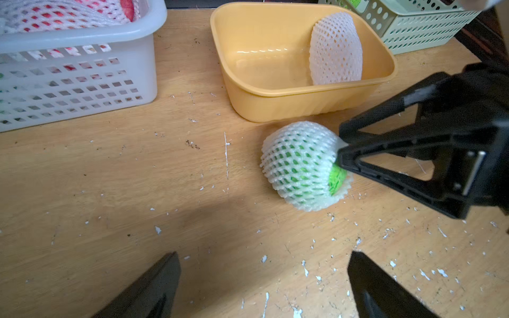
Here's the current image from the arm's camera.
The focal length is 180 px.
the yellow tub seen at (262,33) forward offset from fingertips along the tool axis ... 26.7 cm
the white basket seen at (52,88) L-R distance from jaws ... Left by 18.2 cm
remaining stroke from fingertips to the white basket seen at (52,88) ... 10.3 cm
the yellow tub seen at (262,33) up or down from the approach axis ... Up
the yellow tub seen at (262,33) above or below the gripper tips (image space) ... Above
